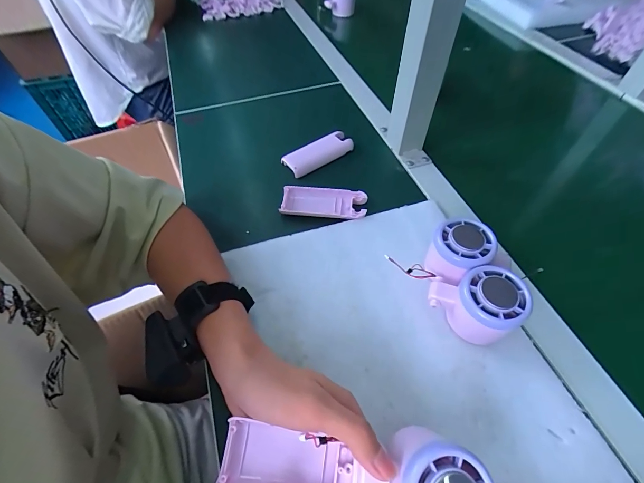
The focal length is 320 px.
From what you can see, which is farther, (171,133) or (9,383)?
(171,133)

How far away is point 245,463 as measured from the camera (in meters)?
0.209

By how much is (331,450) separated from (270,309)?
14.2cm

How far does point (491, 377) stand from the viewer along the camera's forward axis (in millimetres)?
276

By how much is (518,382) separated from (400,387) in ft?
0.330

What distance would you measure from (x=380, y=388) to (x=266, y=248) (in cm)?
18.6

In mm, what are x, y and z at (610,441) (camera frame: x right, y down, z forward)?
(227, 158, 252)

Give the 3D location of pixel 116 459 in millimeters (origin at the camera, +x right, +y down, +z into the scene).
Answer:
(-204, 216, 317)

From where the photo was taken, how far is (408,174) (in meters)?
0.448

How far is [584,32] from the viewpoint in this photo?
2.251ft

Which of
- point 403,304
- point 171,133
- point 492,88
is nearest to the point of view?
point 403,304

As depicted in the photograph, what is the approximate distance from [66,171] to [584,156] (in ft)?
2.779

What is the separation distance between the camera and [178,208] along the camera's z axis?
1.077 feet

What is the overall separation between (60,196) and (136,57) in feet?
2.896

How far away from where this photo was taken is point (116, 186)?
0.287 metres

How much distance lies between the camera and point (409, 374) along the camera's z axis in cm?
27.8

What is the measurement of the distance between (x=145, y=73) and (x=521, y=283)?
1090 mm

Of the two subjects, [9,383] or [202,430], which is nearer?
[9,383]

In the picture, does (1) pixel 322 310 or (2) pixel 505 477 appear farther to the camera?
(1) pixel 322 310

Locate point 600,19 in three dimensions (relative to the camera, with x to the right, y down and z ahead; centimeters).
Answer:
(56.8, -45.4, 65.3)

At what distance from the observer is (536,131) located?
2.563ft

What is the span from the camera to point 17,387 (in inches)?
7.29

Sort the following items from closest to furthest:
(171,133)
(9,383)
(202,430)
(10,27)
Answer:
1. (9,383)
2. (202,430)
3. (171,133)
4. (10,27)
